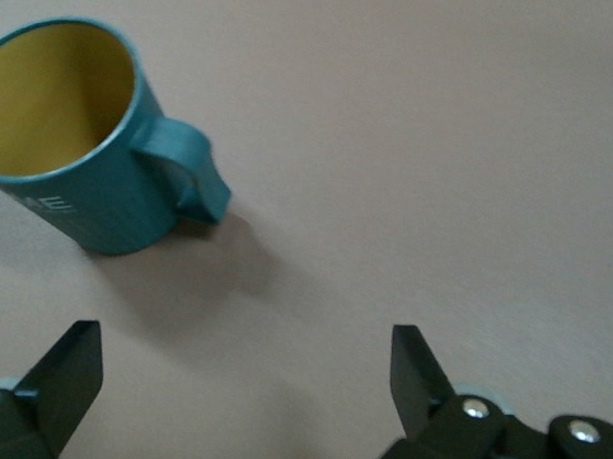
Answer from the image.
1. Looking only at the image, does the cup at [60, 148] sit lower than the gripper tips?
No
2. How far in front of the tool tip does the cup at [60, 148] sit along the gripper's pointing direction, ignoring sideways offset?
4.1 in
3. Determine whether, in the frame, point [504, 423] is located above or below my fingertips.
Below
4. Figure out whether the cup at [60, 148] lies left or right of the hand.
Left
